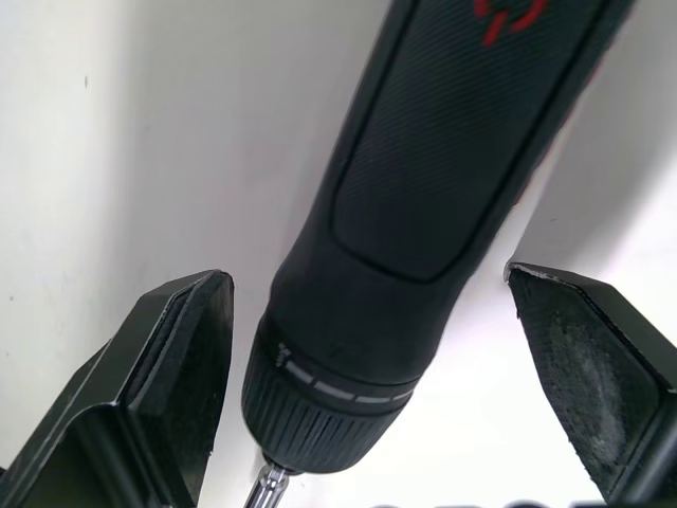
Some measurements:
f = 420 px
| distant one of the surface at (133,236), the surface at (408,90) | the surface at (133,236) |
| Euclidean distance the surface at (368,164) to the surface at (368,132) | 6 millimeters |
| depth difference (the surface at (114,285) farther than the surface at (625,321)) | 71 millimeters |
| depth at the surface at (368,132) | 74 millimeters |
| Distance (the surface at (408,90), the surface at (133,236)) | 100 millimeters |
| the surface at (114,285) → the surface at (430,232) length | 113 millimeters |
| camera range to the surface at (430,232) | 73 millimeters |
